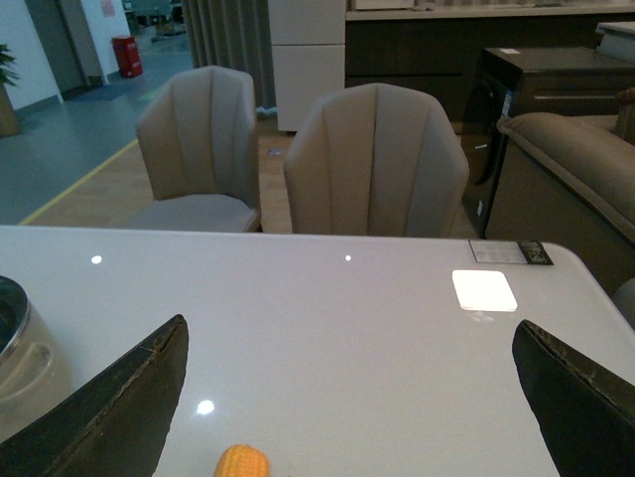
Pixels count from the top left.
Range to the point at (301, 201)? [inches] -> 38.6 inches
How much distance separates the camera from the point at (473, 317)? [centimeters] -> 61.3 centimeters
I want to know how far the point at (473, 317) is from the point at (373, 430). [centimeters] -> 25.8 centimeters
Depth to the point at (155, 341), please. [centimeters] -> 8.6 centimeters
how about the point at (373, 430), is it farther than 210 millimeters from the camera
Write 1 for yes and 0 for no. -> 1
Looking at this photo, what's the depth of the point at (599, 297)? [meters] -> 0.653 meters
